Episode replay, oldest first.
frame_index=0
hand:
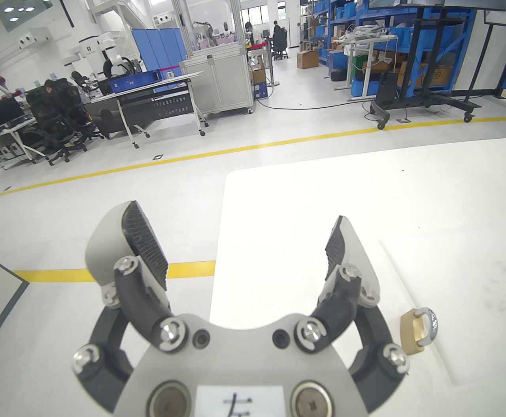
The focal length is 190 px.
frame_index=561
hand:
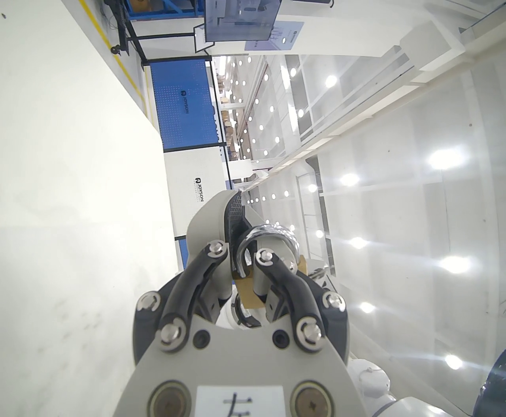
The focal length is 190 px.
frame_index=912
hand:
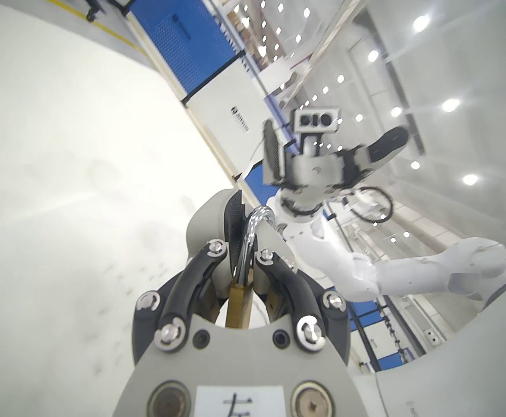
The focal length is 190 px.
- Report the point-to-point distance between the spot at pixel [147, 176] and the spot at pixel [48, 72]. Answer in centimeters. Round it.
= 17
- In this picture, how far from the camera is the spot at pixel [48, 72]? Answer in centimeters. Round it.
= 20
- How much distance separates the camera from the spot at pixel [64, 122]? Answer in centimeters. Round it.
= 20
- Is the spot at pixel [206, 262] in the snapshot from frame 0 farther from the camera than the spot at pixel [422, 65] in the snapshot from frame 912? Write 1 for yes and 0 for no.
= 0
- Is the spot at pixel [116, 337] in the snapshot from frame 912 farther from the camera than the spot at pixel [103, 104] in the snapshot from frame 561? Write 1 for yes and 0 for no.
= 0
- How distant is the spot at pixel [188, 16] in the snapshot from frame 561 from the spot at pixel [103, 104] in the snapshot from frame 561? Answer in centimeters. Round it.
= 308
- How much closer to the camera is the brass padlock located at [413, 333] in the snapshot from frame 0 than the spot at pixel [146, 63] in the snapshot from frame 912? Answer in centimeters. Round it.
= 220
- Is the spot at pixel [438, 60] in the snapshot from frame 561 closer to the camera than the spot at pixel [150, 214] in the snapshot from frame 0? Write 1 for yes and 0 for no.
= 0
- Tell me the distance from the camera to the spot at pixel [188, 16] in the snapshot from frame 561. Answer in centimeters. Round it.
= 225
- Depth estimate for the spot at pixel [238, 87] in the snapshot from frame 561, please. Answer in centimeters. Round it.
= 833
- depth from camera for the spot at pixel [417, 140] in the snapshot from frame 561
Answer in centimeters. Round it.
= 429
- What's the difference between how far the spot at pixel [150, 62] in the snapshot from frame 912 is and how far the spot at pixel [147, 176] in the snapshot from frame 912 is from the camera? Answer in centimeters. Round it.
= 228
